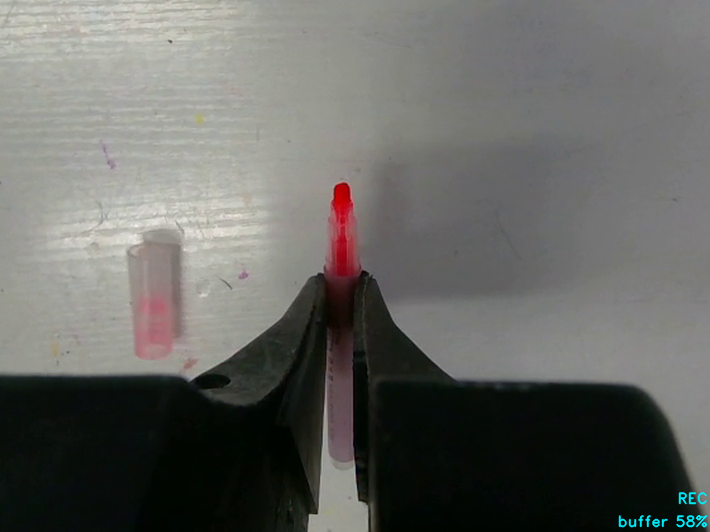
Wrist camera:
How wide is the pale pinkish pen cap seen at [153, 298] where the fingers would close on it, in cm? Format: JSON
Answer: {"result_cm": 1.7}
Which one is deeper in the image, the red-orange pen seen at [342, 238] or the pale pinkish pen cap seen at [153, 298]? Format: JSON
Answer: {"result": "pale pinkish pen cap"}
